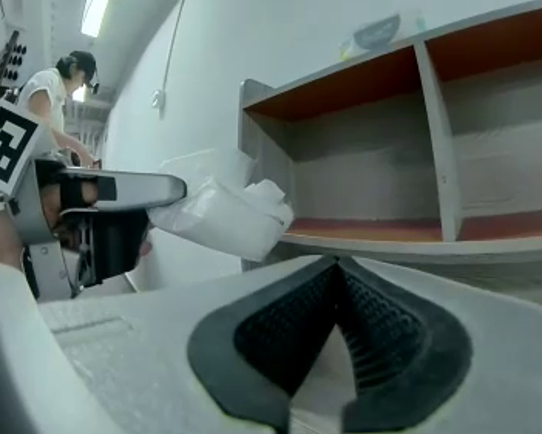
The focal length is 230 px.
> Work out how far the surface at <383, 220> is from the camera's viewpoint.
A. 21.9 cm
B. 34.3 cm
B
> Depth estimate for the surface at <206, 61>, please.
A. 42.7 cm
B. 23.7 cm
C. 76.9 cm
C
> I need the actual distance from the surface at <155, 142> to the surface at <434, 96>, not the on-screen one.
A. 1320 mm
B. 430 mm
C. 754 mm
A
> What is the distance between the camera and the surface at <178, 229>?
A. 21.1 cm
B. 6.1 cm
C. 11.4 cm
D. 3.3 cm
A
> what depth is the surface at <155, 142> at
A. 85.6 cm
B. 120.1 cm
B
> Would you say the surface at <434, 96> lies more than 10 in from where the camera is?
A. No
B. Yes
A
